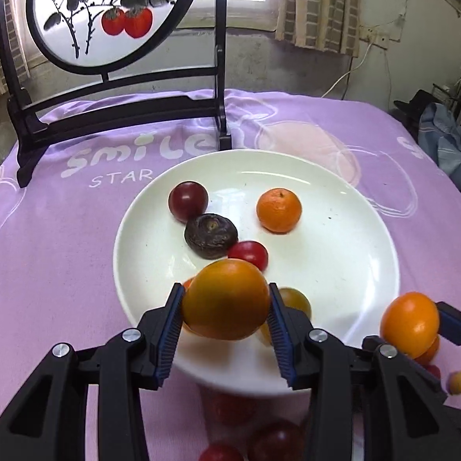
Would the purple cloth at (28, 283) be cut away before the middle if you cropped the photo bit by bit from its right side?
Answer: no
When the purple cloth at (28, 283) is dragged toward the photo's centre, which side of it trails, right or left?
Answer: left
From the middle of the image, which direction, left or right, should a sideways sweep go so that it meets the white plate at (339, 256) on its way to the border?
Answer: right
